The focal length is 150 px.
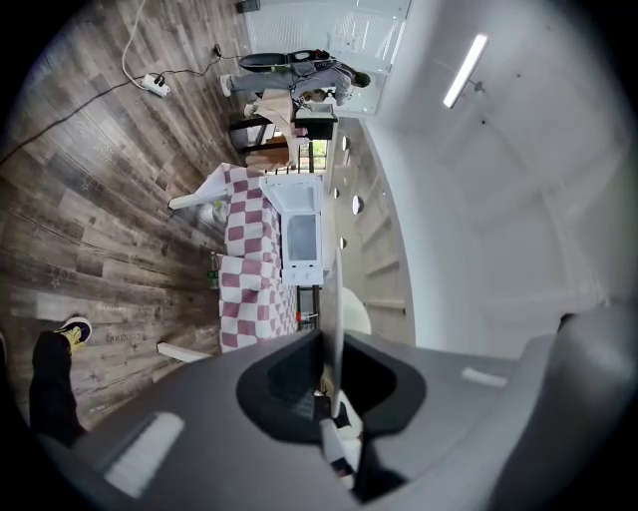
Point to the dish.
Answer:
[335, 290]

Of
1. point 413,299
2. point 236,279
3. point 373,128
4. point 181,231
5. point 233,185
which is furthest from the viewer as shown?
point 373,128

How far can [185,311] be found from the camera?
86.7cm

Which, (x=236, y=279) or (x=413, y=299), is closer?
(x=236, y=279)

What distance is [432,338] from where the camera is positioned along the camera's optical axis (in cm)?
159.6

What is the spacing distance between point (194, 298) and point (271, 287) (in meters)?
0.856

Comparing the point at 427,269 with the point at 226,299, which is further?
the point at 427,269

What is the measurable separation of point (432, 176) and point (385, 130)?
4.814 feet

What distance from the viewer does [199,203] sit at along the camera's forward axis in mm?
778

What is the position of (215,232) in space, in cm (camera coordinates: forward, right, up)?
(131.4, -105.3, 23.0)

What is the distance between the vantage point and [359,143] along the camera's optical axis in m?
4.476

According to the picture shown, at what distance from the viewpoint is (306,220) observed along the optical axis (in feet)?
3.053

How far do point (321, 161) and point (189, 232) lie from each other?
208.31 inches

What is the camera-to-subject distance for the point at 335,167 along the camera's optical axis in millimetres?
5286

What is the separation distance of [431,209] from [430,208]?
0.023 metres

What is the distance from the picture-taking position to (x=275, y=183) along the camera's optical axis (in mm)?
531

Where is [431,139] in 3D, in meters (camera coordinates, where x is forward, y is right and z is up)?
(2.410, 2.456, 2.595)

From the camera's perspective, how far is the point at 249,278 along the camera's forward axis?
609 mm
